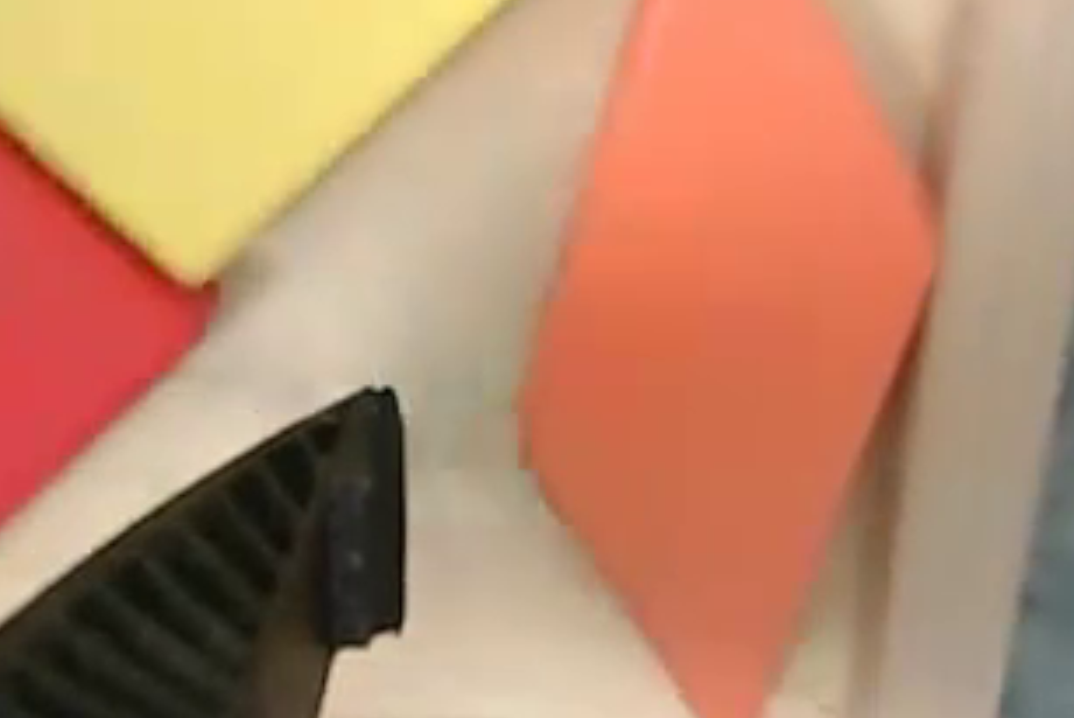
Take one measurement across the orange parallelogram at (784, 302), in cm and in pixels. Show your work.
Actual size ≈ 2.8 cm
Opposite edges: (563, 238), (916, 341)
Apparent size = sqrt((916 - 563)^2 + (341 - 238)^2) = 368 px
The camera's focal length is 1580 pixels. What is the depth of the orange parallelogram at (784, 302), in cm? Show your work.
Distance = focal length * actual size / apparent size = 1580 * 2.8 / 368 = 12.0 cm
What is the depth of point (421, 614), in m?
0.14
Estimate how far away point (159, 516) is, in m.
0.11
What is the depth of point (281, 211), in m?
0.12
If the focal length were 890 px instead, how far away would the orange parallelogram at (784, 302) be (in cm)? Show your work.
Distance = focal length * actual size / apparent size = 890 * 2.8 / 368 = 6.8 cm
